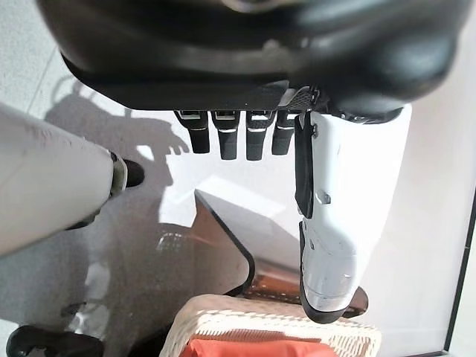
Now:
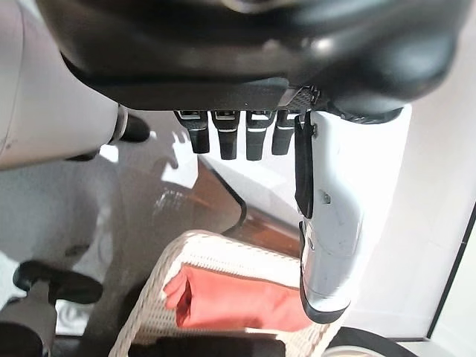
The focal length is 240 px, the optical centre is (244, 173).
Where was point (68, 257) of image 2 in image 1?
[64, 318]
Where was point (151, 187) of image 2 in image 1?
[148, 231]
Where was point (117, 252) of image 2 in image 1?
[117, 305]
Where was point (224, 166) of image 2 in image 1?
[223, 201]
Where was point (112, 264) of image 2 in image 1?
[112, 319]
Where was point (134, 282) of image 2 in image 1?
[137, 336]
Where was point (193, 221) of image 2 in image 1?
[194, 261]
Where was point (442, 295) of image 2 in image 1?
[453, 304]
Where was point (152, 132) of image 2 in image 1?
[147, 174]
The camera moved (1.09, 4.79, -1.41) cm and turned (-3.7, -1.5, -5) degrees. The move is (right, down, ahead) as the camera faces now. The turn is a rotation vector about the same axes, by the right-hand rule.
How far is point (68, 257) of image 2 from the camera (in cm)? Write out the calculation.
In image 1: (64, 318)
Lens distortion: small
Without the rotation = (64, 318) rotated by (3.7, 1.5, 5) degrees = (69, 280)
Shift in y = 280 - 257 = 23 px
Pixels from centre = 280 - 173 = 107 px
Depth = (focal length * move down - pixels from centre * move ahead) / shift = (240 * 4.79 - 107 * (-1.41)) / 23 = (1149.6 - (-150.87)) / 23 = 1300.47 / 23 = 56.5 cm
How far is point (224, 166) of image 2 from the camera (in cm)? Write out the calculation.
In image 1: (223, 201)
Lens distortion: small
Without the rotation = (223, 201) rotated by (3.7, 1.5, 5) degrees = (228, 184)
Shift in y = 184 - 166 = 18 px
Pixels from centre = 184 - 173 = 11 px
Depth = (focal length * move down - pixels from centre * move ahead) / shift = (240 * 4.79 - 11 * (-1.41)) / 18 = (1149.6 - (-15.51)) / 18 = 1165.11 / 18 = 64.7 cm
